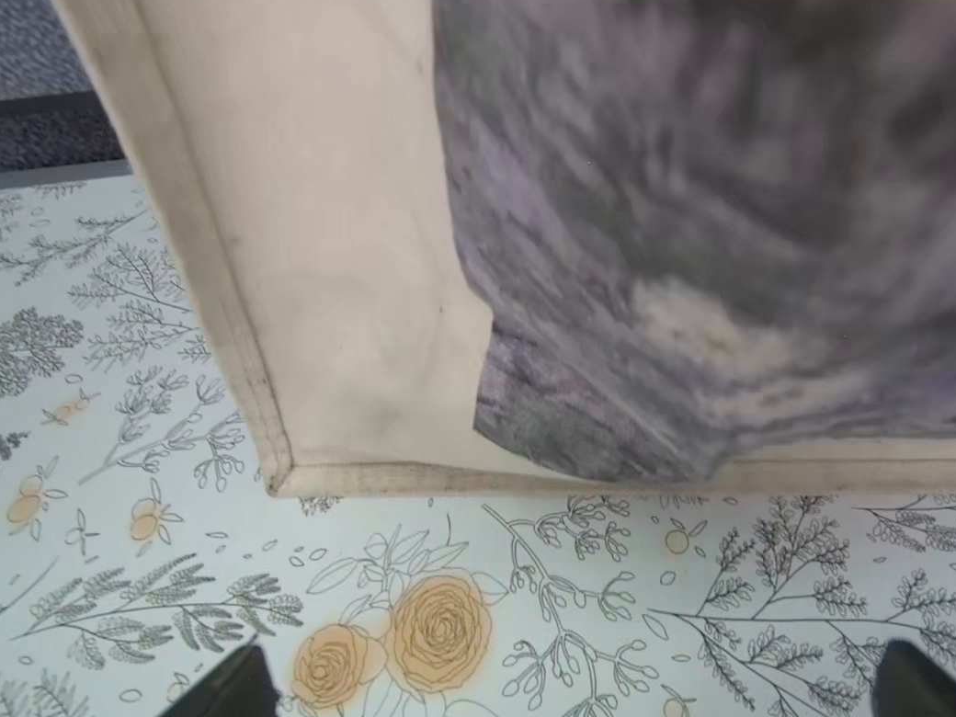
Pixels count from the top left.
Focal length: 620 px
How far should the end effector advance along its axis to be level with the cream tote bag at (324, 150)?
95 mm
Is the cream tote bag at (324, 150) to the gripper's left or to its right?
left
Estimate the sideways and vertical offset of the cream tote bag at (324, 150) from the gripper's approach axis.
left by 62 mm / up by 55 mm
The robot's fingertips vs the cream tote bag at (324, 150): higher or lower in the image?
lower
